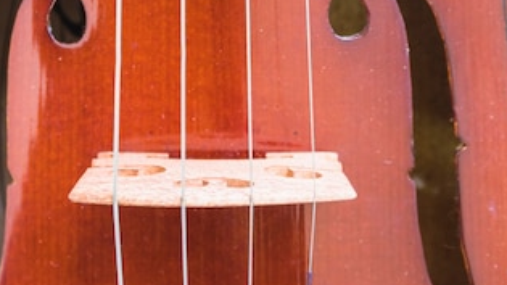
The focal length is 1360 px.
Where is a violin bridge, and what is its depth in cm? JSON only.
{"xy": [213, 181], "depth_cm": 23.3}
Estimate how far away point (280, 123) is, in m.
0.25
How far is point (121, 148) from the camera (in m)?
0.25
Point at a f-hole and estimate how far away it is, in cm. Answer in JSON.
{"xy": [443, 168], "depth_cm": 24.9}
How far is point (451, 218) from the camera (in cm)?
24.8
